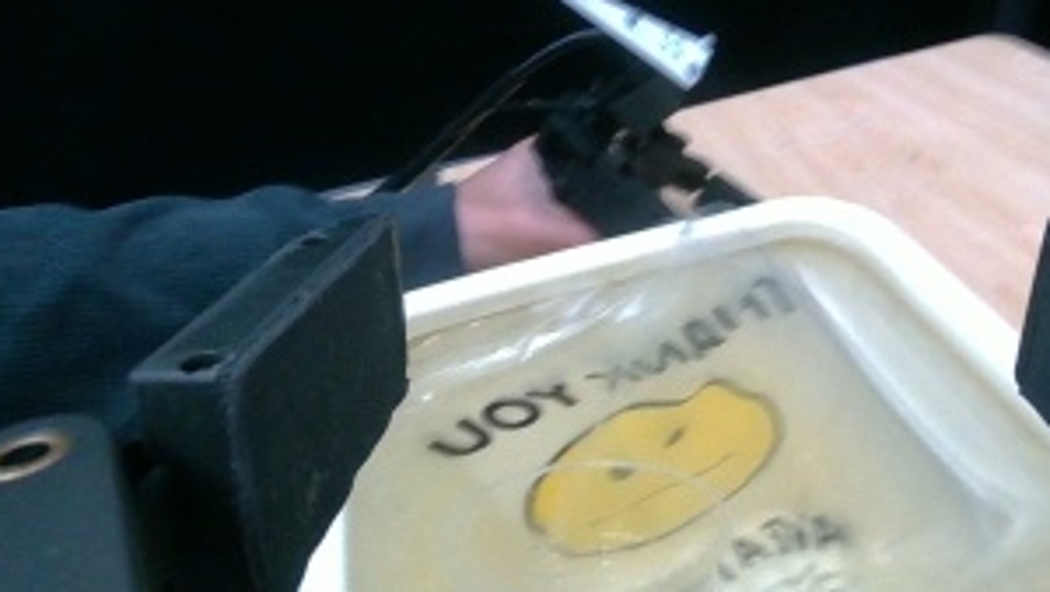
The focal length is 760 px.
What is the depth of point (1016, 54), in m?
0.651
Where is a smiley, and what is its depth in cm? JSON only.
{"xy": [649, 471], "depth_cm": 26.2}
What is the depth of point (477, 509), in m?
0.243
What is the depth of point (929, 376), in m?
0.191
